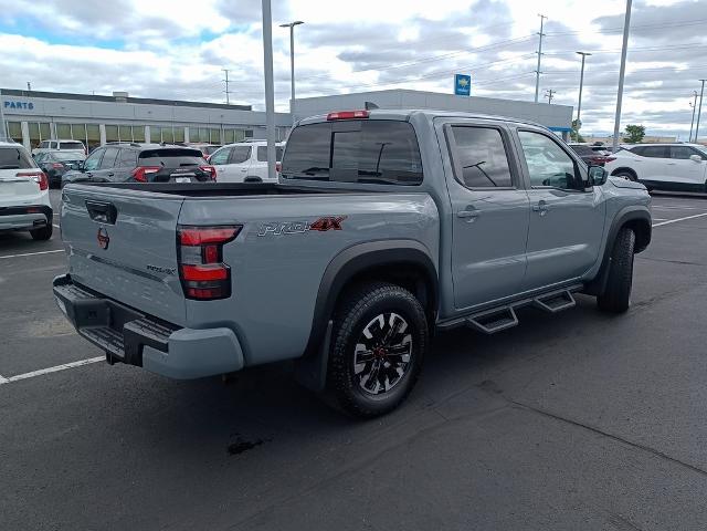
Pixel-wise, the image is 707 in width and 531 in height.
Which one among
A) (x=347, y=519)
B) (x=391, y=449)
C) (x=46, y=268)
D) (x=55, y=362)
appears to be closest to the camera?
(x=347, y=519)

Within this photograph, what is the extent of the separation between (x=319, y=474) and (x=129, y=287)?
1496 mm

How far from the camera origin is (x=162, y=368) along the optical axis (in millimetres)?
2992

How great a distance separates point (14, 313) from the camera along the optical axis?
6133 millimetres

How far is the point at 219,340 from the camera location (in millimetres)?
2939

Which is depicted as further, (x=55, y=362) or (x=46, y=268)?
(x=46, y=268)

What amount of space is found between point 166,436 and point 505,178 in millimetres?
3042

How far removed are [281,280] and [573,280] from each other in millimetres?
3391

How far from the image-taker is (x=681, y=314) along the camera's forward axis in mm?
6129

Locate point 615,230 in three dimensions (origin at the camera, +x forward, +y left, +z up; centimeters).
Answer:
(572, -255, 34)

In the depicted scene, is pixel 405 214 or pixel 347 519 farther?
pixel 405 214

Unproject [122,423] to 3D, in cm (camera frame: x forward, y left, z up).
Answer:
(378, 149, -101)

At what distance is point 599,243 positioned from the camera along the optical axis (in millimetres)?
5570

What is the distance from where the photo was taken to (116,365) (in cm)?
471

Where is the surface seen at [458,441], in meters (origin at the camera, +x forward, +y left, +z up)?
(3.51, -0.63, -1.05)

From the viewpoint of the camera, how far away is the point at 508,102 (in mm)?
46656

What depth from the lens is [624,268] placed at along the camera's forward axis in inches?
230

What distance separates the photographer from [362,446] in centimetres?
347

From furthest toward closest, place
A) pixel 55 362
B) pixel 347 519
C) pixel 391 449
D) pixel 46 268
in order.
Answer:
pixel 46 268, pixel 55 362, pixel 391 449, pixel 347 519

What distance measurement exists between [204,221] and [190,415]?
5.38 feet

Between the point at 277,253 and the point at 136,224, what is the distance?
2.61 ft

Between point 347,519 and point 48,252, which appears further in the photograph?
point 48,252

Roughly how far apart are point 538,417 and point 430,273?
116cm
